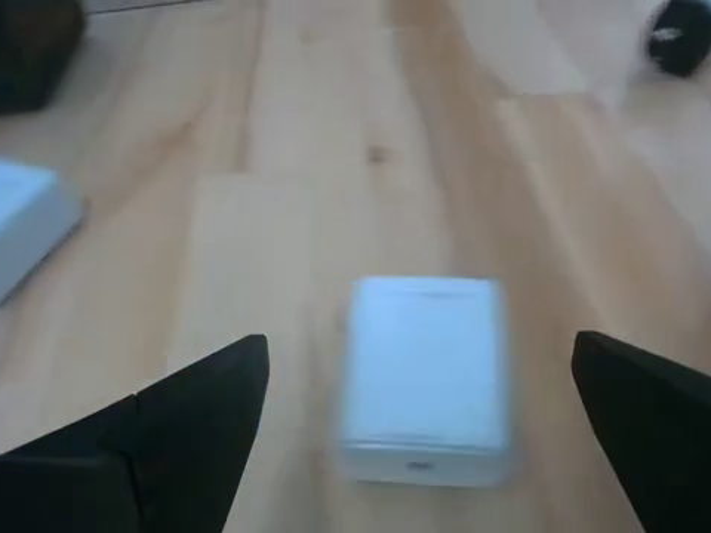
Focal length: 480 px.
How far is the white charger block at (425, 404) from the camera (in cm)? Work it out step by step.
Actual size: about 4.8 cm
Edges: (423, 483), (429, 279)
Size in pixels = sqrt((429 - 423)^2 + (483 - 279)^2) = 204 px
Depth = focal length * actual size / size in pixels = 480 * 4.8 / 204 = 11.3 cm
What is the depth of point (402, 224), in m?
0.17
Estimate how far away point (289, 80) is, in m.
0.24
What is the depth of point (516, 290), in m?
0.15
